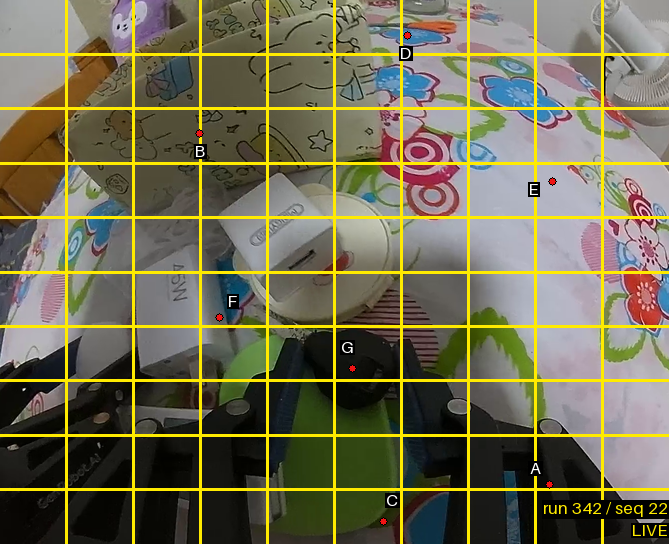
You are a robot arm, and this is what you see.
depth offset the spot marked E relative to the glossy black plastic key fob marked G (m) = 0.041
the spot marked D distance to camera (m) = 0.281
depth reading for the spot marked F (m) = 0.141
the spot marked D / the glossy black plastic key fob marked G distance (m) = 0.366
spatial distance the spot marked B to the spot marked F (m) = 0.100
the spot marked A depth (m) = 0.042
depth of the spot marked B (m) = 0.148
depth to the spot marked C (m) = 0.094
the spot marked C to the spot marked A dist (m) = 0.081
